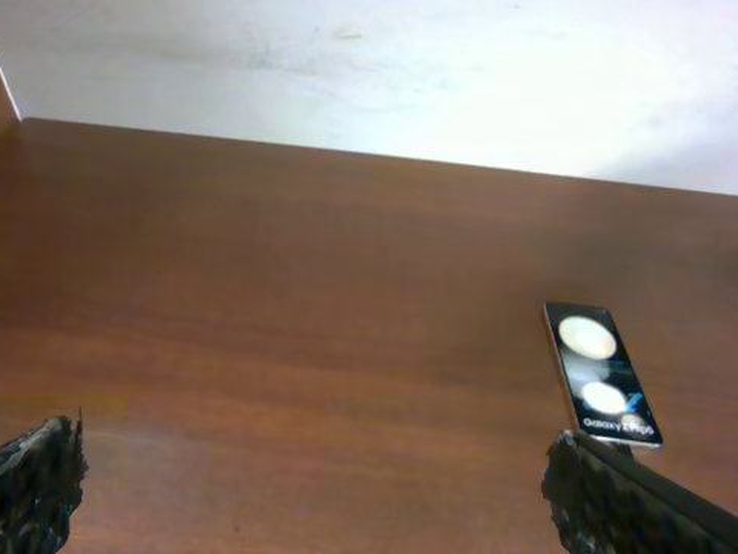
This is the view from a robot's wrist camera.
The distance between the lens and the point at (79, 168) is 65.9 centimetres.
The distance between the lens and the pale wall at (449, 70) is 69.7 centimetres.
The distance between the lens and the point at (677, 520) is 6.9 centimetres.
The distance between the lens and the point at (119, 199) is 61.9 centimetres.
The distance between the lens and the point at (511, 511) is 39.0 centimetres.
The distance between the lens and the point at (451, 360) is 49.3 centimetres.
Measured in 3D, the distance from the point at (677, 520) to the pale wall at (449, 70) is 70.7 centimetres.
